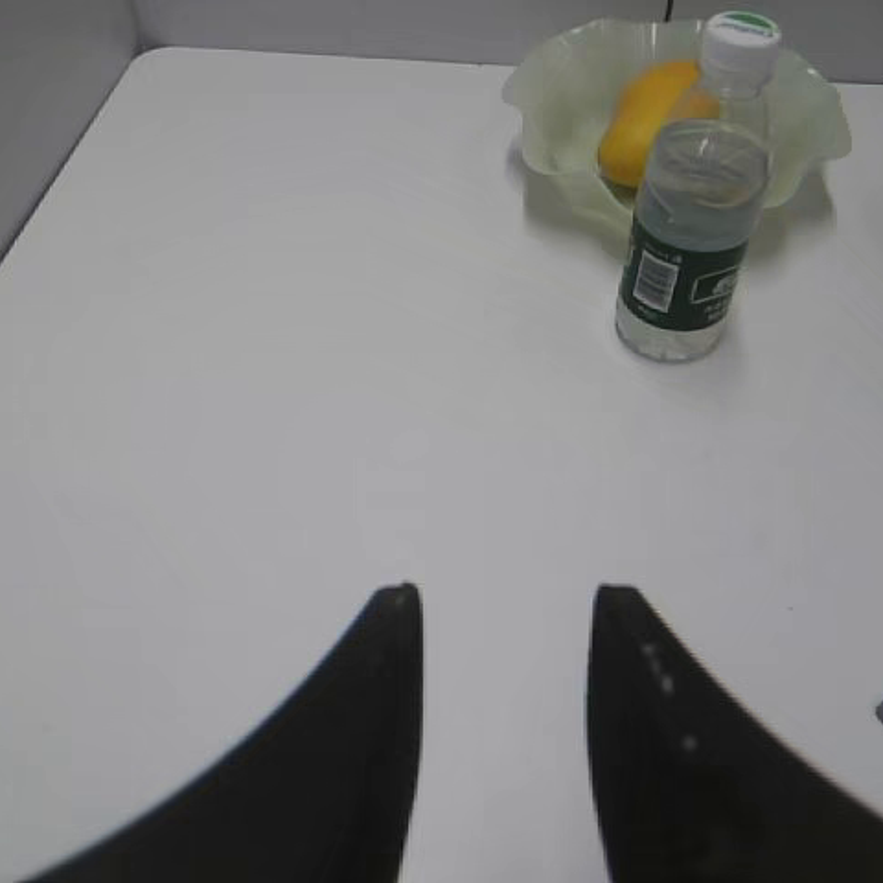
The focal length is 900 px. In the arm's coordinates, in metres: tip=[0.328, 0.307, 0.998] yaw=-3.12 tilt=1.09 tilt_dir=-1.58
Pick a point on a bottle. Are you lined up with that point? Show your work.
Bottle: at (690, 241)
Spot straight below the gripper: below the image
Gap right in the image ≈ 0.100 m
Gap up in the image ≈ 0.289 m
Image right, in the arm's axes = (cos(yaw), sin(yaw)) = (cos(-3.12), sin(-3.12)) = (-1.000, -0.022)
Image up, in the arm's axes = (-sin(yaw), cos(yaw)) = (0.022, -1.000)
Move = gap right × image right + gap up × image up = 0.100 × (-1.000, -0.022) + 0.289 × (0.022, -1.000) = (-0.094, -0.291) m
Target = tip + move = (0.328, 0.307) + (-0.094, -0.291) = (0.234, 0.016) m
Distance to move = √((-0.094)² + (-0.291)²) = 0.306 m
Lined up (within 0.02 m)? 0.306 ≥ 0.02, so no
